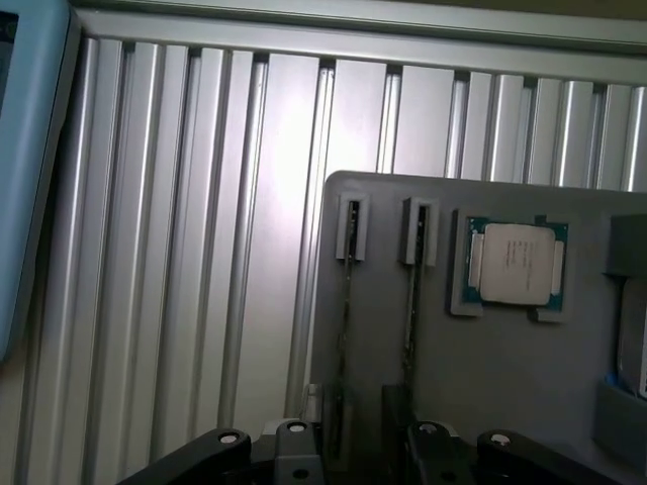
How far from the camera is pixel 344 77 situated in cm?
23.4

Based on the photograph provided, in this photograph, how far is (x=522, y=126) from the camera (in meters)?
0.23

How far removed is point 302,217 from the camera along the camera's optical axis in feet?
0.77

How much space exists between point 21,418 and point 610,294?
0.35 metres

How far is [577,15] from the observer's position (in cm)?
22.9

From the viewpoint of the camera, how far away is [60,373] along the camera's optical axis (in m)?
0.24

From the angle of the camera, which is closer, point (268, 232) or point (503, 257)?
point (503, 257)

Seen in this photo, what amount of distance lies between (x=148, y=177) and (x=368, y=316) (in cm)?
15.4

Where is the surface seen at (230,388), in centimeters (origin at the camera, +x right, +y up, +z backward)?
(-5.5, -8.5, -23.7)

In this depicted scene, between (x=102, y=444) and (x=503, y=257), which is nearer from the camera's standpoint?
(x=503, y=257)

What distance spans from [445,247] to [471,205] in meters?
0.03

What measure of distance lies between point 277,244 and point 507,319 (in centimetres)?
13.9

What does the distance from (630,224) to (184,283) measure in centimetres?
24.7

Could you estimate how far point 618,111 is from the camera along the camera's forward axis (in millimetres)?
230

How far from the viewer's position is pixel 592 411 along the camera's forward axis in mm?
222

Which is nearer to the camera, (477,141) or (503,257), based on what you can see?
(503,257)

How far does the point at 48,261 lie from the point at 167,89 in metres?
0.13

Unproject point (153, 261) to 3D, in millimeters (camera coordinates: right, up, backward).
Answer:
(-101, -8, -236)

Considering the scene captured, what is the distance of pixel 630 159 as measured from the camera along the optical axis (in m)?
0.23

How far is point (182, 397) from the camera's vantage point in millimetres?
236

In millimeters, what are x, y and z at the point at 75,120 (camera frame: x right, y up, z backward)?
(-148, 76, -236)
